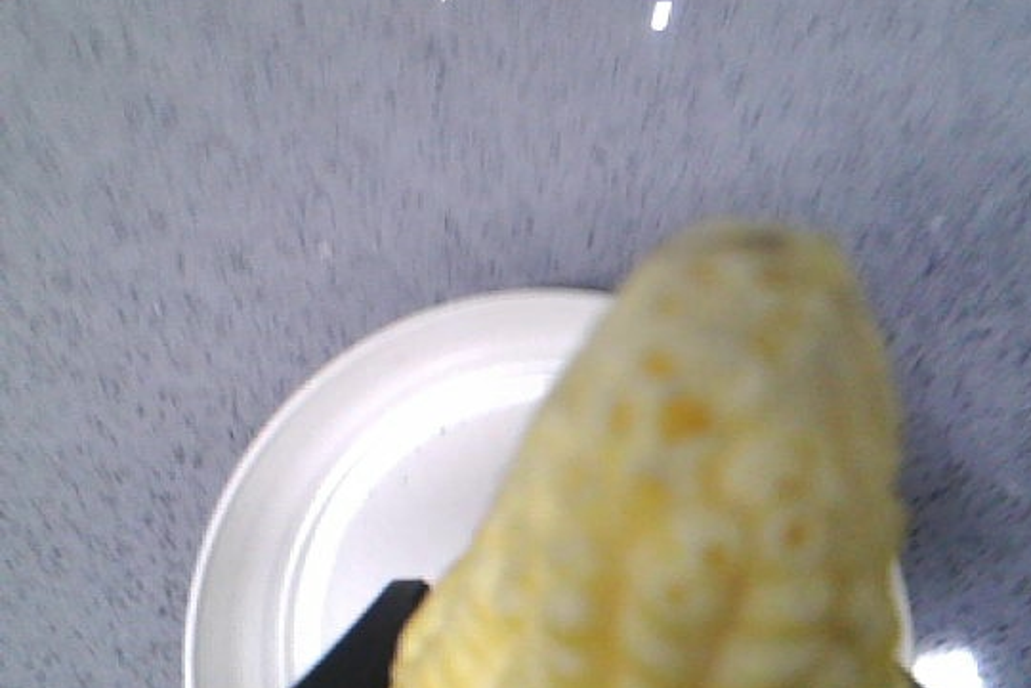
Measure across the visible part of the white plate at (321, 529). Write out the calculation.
Actual span ~ 15.2 cm
Edge pixels: (184, 667), (562, 289)
Span in pixels = sqrt((562 - 184)**2 + (667 - 289)**2) = 535 px
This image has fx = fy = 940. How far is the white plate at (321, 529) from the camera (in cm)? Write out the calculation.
Distance from the camera = focal length * actual span / span in pixels = 940 * 15.2 / 535 = 26.7 cm
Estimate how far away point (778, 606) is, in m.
0.073
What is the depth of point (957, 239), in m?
0.288
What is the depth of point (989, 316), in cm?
28.3
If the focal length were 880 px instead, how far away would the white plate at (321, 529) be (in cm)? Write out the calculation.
Distance from the camera = focal length * actual span / span in pixels = 880 * 15.2 / 535 = 25.0 cm
